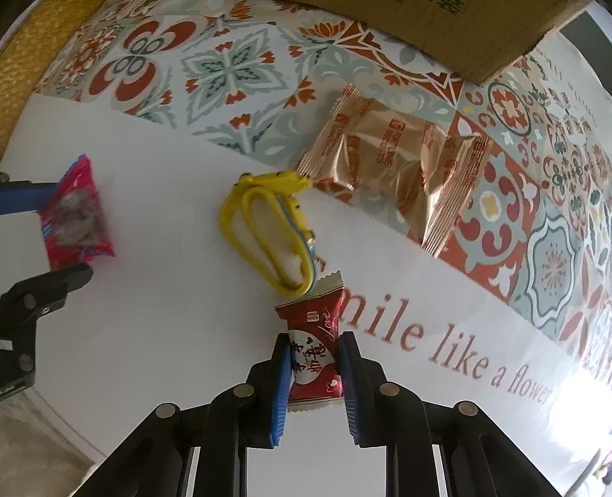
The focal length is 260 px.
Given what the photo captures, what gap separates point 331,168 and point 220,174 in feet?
0.191

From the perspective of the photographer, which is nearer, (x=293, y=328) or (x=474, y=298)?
(x=293, y=328)

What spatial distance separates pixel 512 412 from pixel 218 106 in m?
0.317

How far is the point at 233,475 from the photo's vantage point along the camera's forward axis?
0.039 metres

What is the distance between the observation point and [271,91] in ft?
0.433

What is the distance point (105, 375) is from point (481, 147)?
0.265 meters

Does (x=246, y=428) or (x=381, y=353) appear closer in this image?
(x=246, y=428)

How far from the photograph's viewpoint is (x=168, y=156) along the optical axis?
129mm

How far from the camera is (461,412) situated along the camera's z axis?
0.055m

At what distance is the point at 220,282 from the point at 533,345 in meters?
0.232

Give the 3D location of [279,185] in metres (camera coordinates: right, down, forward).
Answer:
(-0.012, -0.027, 0.111)

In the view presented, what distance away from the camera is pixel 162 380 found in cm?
12.7

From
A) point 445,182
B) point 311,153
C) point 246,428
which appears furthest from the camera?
point 311,153

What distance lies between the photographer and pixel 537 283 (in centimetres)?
13.8

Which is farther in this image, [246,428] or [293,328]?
[293,328]

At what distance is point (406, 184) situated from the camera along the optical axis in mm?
104

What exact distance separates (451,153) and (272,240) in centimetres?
9.5

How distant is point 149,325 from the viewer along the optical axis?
0.418ft

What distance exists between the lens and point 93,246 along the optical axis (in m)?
0.112

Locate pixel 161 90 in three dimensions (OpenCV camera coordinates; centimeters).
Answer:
(-9.4, -10.6, 12.9)

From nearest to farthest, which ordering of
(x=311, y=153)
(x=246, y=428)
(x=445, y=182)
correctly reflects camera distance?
(x=246, y=428) < (x=445, y=182) < (x=311, y=153)

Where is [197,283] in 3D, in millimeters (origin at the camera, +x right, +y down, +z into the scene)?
(-57, 18, 129)

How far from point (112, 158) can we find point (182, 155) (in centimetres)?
5.5
